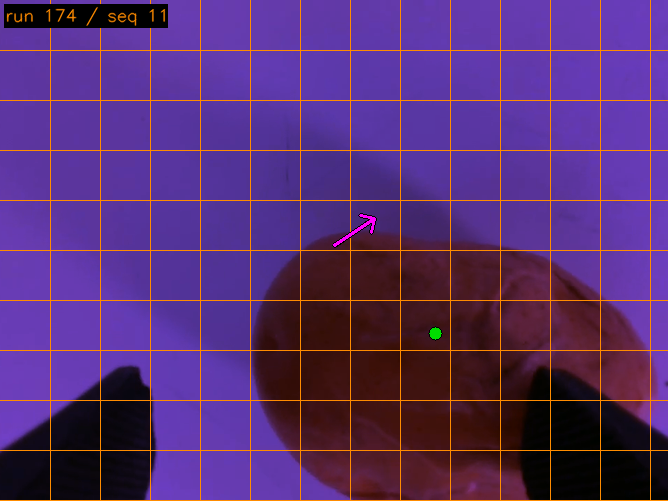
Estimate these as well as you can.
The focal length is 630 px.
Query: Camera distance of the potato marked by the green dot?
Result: About 12.3 cm.
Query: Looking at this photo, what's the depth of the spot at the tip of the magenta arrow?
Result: About 18.4 cm.
